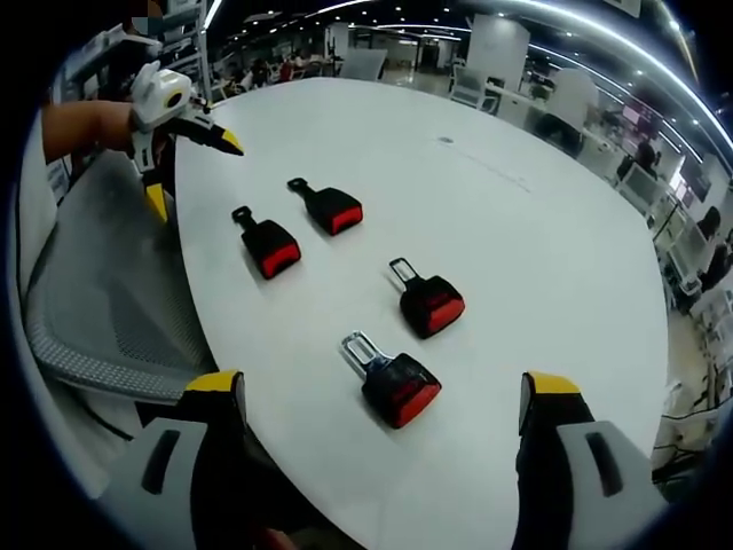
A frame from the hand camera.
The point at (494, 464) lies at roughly 15 centimetres from the camera.
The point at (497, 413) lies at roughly 18 centimetres from the camera.
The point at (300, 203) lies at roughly 35 centimetres from the camera.
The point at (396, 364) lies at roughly 18 centimetres from the camera.
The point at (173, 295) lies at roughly 23 centimetres from the camera.
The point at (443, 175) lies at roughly 45 centimetres from the camera.
